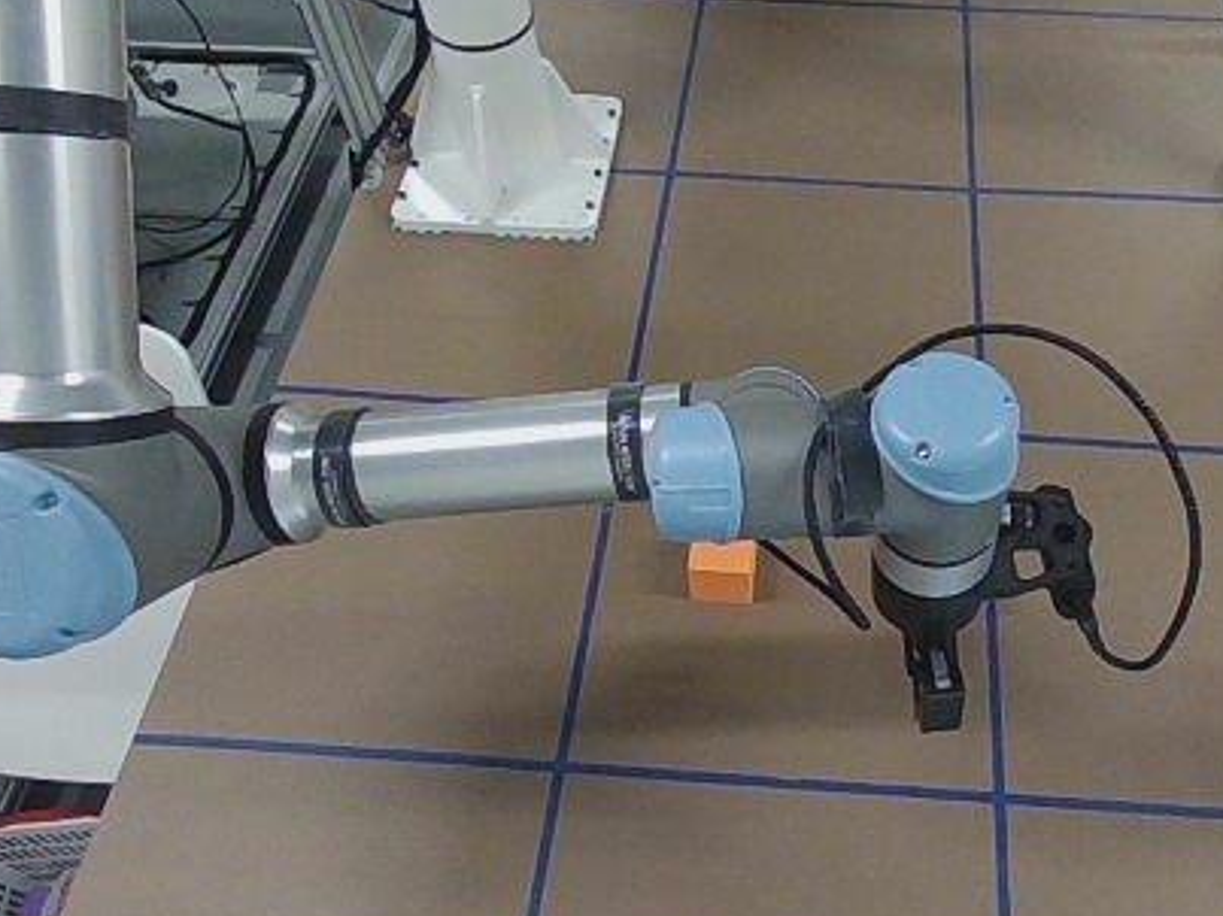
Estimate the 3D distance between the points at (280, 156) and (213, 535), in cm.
216.1
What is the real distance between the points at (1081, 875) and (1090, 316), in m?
0.65
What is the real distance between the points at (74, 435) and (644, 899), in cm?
59.9
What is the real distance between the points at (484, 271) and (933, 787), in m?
0.81
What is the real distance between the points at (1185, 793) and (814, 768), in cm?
33.4
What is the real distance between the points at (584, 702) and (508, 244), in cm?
62.0
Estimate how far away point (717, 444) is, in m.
0.58
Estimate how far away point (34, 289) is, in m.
0.56
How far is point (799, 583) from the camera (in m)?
1.13
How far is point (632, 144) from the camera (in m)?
1.51
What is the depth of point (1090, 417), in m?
1.25
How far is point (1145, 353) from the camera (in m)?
1.30
